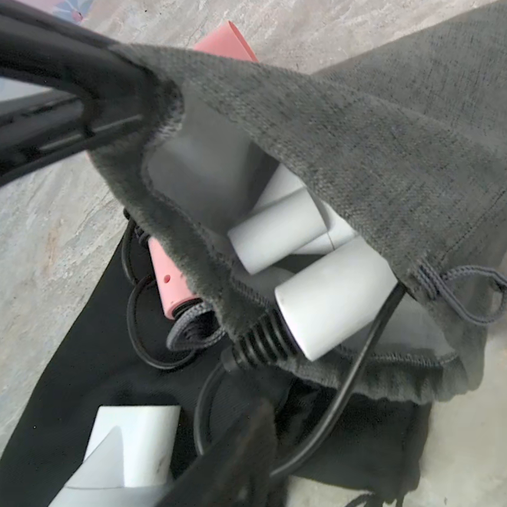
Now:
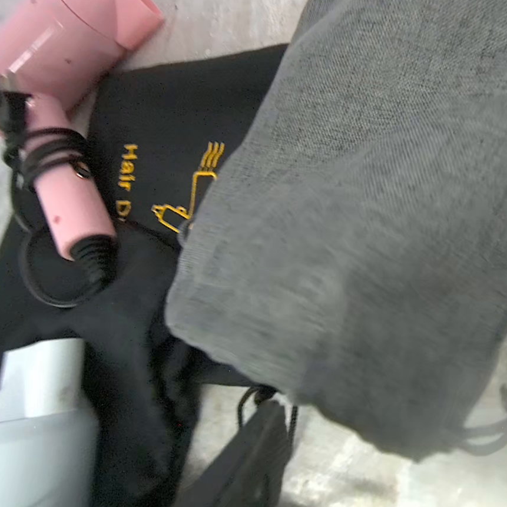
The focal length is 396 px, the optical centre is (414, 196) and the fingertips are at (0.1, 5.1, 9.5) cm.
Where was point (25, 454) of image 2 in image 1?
out of view
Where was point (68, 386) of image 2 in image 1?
[164, 457]
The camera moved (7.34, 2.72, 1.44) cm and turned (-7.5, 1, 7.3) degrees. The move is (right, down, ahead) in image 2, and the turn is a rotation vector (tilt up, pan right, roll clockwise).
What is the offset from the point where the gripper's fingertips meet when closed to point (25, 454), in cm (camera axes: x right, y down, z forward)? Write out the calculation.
Same point in image 1: out of view, so can't triangulate
Depth ≈ 21.3 cm
Right of the camera ≈ -21.0 cm
Down from the camera ≈ 13.0 cm
From the fingertips = (right, down, depth) - fingertips = (-21.0, 13.0, 21.3) - (0.1, 5.1, 9.5) = (-21.1, 7.9, 11.8) cm
Between the fingers? no
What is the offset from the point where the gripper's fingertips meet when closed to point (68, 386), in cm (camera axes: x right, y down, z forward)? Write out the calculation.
Same point in image 1: (164, 457)
Lens distortion: small
With the camera's turn undone = (164, 457) rotated by (7.5, -1, -7.3) degrees = (204, 418)
Parallax in x = 204 - 68 = 136 px
Pixels from centre = 204 - 414 = -210 px
Depth = (focal length · move right - pixels from centre · move ahead) / parallax = (396 · 7.34 - (-210) · 1.44) / 136 = (2906.64 - (-302.4)) / 136 = 3209.04 / 136 = 23.6 cm
Right of the camera ≈ -20.6 cm
Down from the camera ≈ 10.6 cm
From the fingertips = (right, down, depth) - fingertips = (-20.6, 10.6, 23.6) - (0.1, 5.1, 9.5) = (-20.7, 5.5, 14.1) cm
Between the fingers? no
